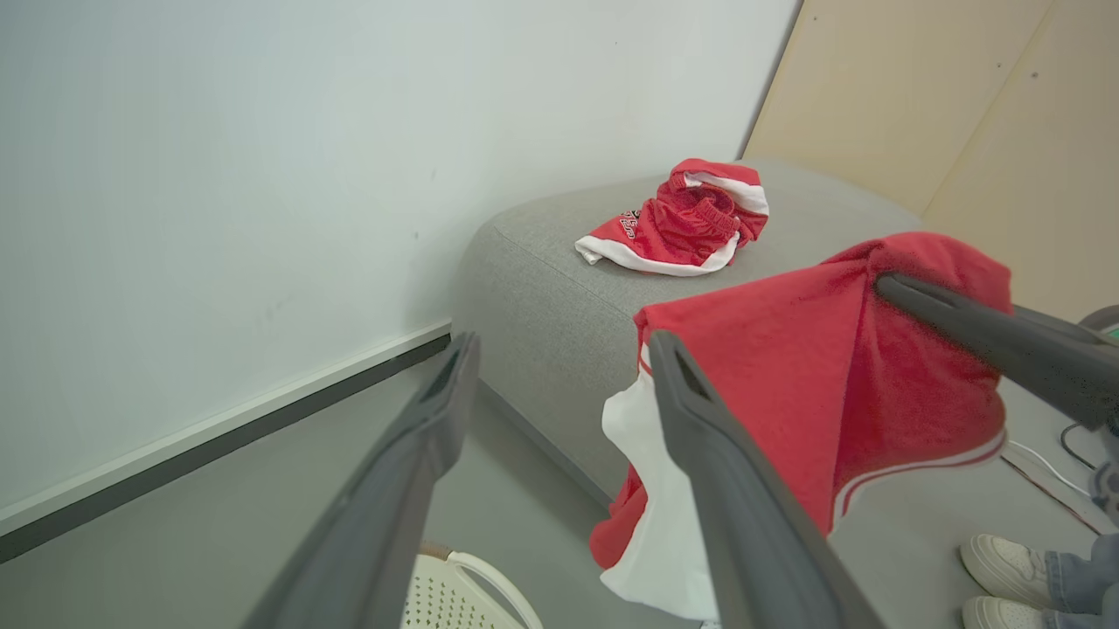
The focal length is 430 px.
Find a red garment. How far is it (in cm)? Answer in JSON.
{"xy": [864, 403], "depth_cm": 18.0}
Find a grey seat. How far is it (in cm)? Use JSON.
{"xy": [549, 307], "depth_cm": 52.5}
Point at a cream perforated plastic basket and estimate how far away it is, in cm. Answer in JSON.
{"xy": [448, 604], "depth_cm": 43.9}
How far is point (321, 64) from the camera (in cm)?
45.0
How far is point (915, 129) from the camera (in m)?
1.064
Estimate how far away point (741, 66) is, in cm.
119.1
